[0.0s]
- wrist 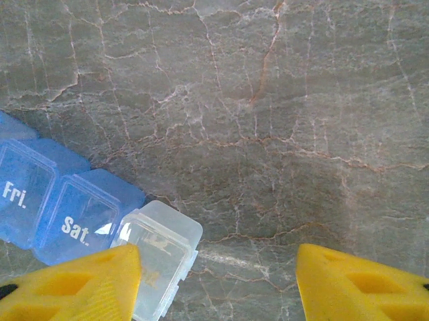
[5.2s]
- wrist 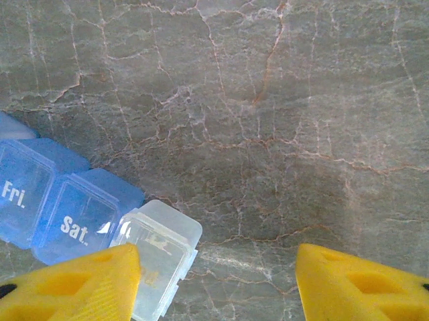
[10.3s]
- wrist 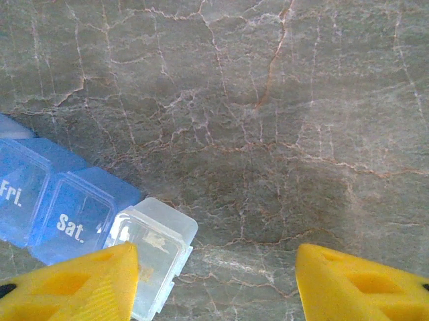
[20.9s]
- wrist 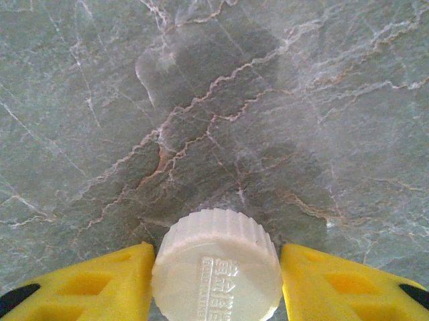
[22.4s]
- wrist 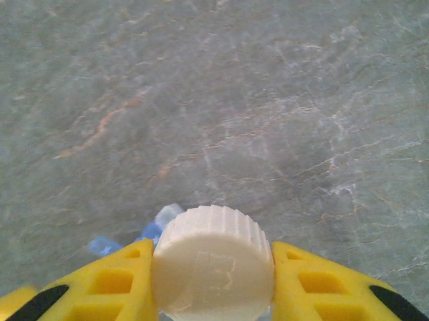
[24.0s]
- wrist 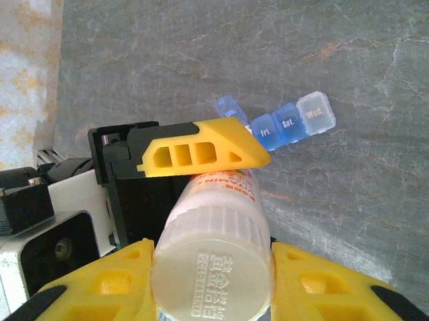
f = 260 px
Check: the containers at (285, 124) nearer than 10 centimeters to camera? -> No
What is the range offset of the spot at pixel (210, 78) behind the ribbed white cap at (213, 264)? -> Approximately 27.8 centimeters.
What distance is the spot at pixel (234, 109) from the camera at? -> It's about 30.3 centimeters away.
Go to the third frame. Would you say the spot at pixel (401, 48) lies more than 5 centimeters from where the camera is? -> Yes
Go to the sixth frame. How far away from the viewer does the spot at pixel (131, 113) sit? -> About 45.8 centimeters.
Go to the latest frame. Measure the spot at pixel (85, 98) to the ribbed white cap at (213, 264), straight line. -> My estimate is 55.3 centimeters.
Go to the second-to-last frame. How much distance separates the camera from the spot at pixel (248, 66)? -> It's about 29.2 centimeters away.
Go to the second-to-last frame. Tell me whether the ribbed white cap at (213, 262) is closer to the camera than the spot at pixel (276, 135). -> Yes
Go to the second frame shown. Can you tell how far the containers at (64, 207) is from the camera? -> Close to 9.7 centimeters.
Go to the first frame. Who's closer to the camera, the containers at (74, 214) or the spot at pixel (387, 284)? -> The nearer one is the spot at pixel (387, 284).
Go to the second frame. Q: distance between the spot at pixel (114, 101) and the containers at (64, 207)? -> roughly 4.7 centimeters
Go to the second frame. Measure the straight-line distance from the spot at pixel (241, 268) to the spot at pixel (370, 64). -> ~9.4 centimeters
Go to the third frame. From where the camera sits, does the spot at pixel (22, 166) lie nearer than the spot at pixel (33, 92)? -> Yes
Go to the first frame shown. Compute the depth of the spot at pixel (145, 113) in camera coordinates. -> 11.1 centimeters, roughly.
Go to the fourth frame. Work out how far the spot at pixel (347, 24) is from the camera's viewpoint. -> Roughly 7.0 centimeters.
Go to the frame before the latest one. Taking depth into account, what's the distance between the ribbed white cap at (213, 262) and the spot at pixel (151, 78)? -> It comes to 29.9 centimeters.
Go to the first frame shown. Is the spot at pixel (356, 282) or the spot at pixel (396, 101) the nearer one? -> Pretty sure it's the spot at pixel (356, 282).
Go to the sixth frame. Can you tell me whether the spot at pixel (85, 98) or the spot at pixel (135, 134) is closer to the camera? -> The closer one is the spot at pixel (135, 134).
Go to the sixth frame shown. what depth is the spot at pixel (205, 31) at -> The depth is 35.0 centimeters.
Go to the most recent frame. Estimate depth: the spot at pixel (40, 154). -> 69.6 centimeters.
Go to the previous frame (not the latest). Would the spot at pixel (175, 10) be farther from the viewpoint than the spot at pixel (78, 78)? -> No
